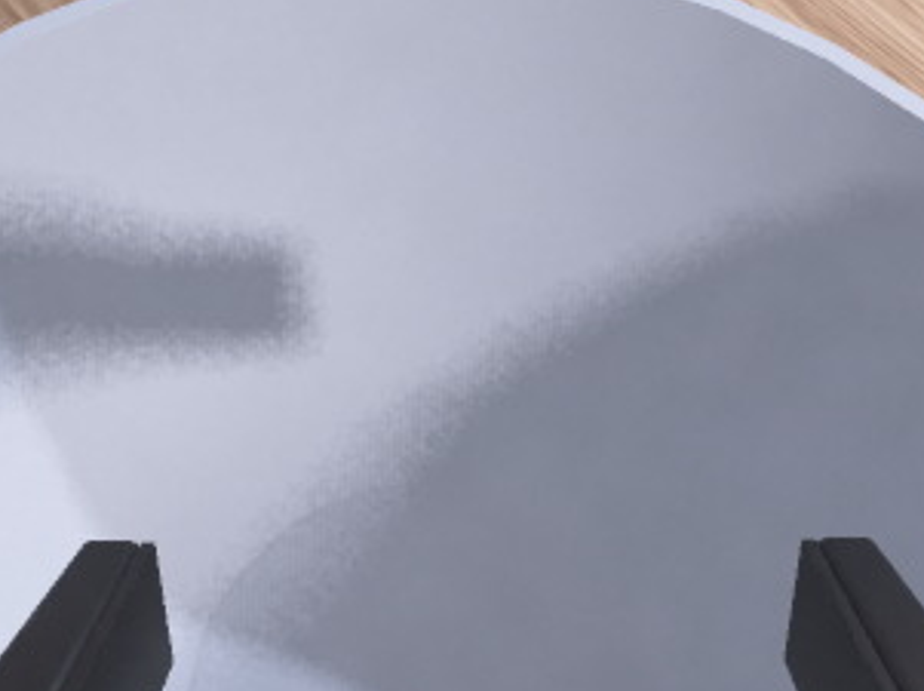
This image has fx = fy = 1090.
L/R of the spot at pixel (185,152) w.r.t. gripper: Left.
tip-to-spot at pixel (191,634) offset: 0.05 meters left, 0.04 meters down, 0.05 meters forward.
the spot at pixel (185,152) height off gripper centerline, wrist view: 0.04 meters up.
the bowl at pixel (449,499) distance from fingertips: 0.07 meters.
